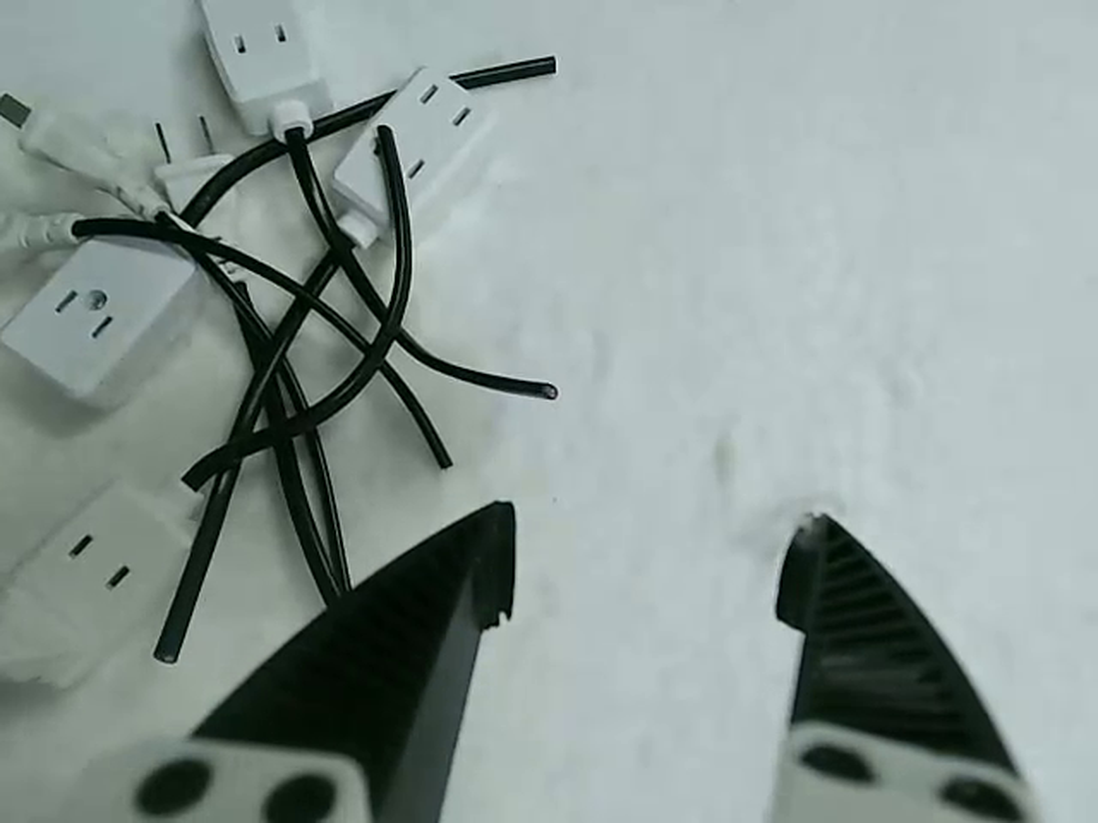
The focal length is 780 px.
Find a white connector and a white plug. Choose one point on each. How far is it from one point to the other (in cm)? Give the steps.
White connector: pixel (96, 578), depth ≈ 21.1 cm
White plug: pixel (100, 326), depth ≈ 21.3 cm
Offset in the image plane ≈ 6.8 cm
Depth offset = 21.3 − 21.1 = 0.2 cm
Straight-line distance = √(offset in the image plane² + depth offset²) = √(6.8² + 0.2²) = 6.8 cm
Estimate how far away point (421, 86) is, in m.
0.234
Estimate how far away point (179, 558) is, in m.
0.214
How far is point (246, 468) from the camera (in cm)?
22.1
